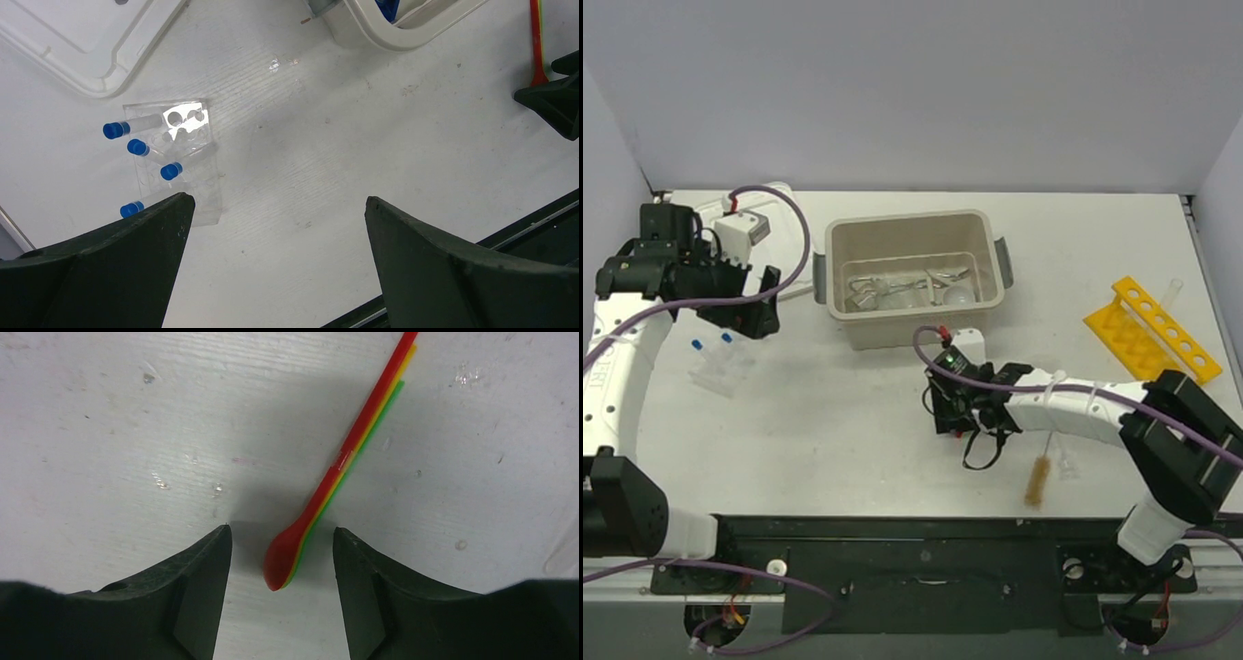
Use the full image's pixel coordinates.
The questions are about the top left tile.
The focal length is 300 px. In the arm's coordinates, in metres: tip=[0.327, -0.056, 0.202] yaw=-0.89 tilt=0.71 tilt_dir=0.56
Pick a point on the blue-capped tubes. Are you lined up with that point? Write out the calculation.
Blue-capped tubes: pixel (136, 147)
Going straight down, the gripper lands at: (268, 152)
Error right in the image: about -0.112 m
Error up in the image: about 0.016 m
Image right, in the arm's axes = (cos(yaw), sin(yaw)) = (cos(-0.89), sin(-0.89)) = (0.629, -0.777)
Image up, in the arm's axes = (-sin(yaw), cos(yaw)) = (0.777, 0.629)
Move = error right * image right + error up * image up = -0.112 * (0.629, -0.777) + 0.016 * (0.777, 0.629) = (-0.058, 0.097) m
New position = tip + move = (0.327, -0.056) + (-0.058, 0.097) = (0.269, 0.041) m
Distance to move = sqrt((-0.058)^2 + 0.097^2) = 0.113 m
Lined up (within 0.02 m)? 0.113 >= 0.02, so no
